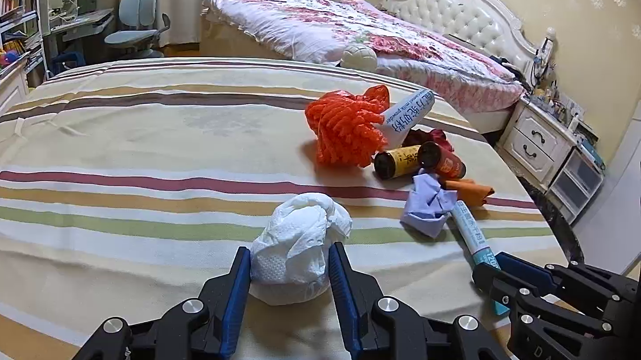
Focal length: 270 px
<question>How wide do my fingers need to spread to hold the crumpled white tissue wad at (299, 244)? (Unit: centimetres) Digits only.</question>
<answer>3.0</answer>
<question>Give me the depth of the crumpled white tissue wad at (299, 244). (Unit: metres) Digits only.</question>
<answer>0.105</answer>
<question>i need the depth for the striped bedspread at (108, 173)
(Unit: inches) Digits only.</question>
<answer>7.0</answer>
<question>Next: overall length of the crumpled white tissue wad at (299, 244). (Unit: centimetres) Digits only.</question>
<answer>5.4</answer>
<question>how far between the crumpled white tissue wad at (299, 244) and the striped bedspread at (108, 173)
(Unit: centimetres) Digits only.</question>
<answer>16.4</answer>
